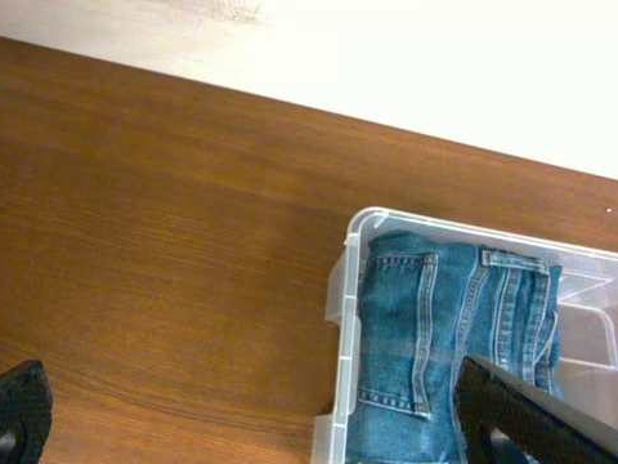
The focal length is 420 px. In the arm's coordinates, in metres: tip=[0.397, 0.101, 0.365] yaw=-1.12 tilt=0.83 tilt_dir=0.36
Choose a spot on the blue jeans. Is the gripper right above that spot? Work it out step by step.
Blue jeans: pixel (456, 298)
Going straight down, the gripper lands at: (219, 391)
Offset right in the picture ≈ 0.211 m
Offset up in the picture ≈ 0.081 m
Picture right, in the arm's axes = (cos(yaw), sin(yaw)) = (cos(-1.12), sin(-1.12)) = (0.436, -0.900)
Picture up, in the arm's axes = (-sin(yaw), cos(yaw)) = (0.900, 0.436)
Move = offset right × picture right + offset up × picture up = 0.211 × (0.436, -0.900) + 0.081 × (0.900, 0.436) = (0.165, -0.155) m
Target = tip + move = (0.397, 0.101) + (0.165, -0.155) = (0.562, -0.054) m
Distance to move = √(0.165² + (-0.155)²) = 0.226 m
Lined up (within 0.02 m)? 0.226 ≥ 0.02, so no
